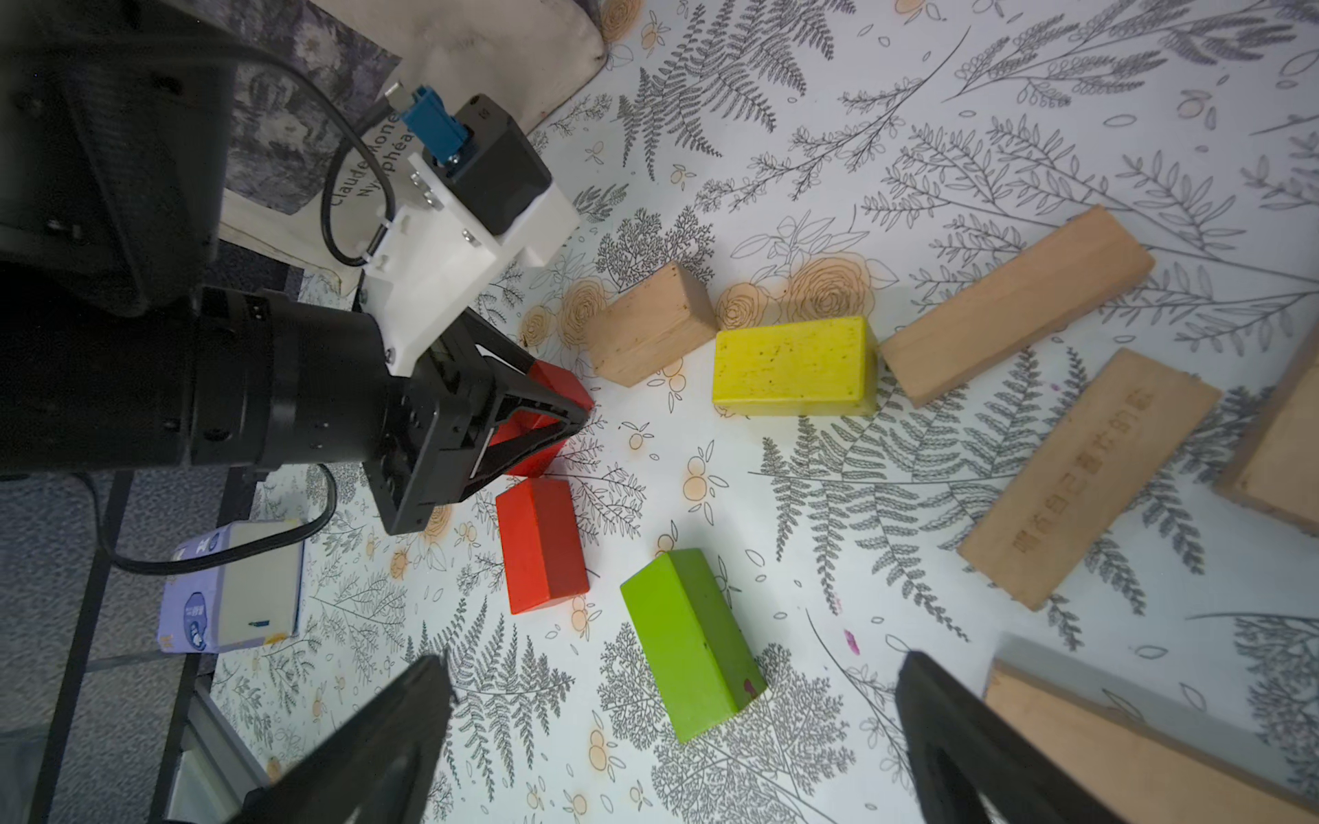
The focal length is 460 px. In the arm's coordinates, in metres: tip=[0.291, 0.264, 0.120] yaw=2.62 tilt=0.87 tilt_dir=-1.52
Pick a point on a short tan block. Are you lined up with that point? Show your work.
Short tan block: at (650, 325)
Spot straight below the gripper: (818, 608)
Gap right in the image ≈ -0.062 m
Gap up in the image ≈ 0.118 m
Image right, in the arm's axes = (cos(yaw), sin(yaw)) = (cos(2.62), sin(2.62)) = (-0.867, 0.498)
Image up, in the arm's axes = (-sin(yaw), cos(yaw)) = (-0.498, -0.867)
Move = gap right × image right + gap up × image up = -0.062 × (-0.867, 0.498) + 0.118 × (-0.498, -0.867) = (-0.005, -0.133) m
Target = tip + move = (0.291, 0.264) + (-0.005, -0.133) = (0.286, 0.131) m
Length of the move = √((-0.005)² + (-0.133)²) = 0.133 m
Lined up (within 0.02 m)? 0.133 ≥ 0.02, so no
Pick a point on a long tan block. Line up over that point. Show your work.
Long tan block: at (1017, 304)
Spot straight below the gripper: (818, 608)
Gap right in the image ≈ 0.077 m
Gap up in the image ≈ 0.099 m
Image right, in the arm's axes = (cos(yaw), sin(yaw)) = (cos(2.62), sin(2.62)) = (-0.867, 0.498)
Image up, in the arm's axes = (-sin(yaw), cos(yaw)) = (-0.498, -0.867)
Move = gap right × image right + gap up × image up = 0.077 × (-0.867, 0.498) + 0.099 × (-0.498, -0.867) = (-0.116, -0.047) m
Target = tip + move = (0.291, 0.264) + (-0.116, -0.047) = (0.175, 0.217) m
Length of the move = √((-0.116)² + (-0.047)²) = 0.125 m
Lined up before the move (within 0.02 m)? 0.125 ≥ 0.02, so no
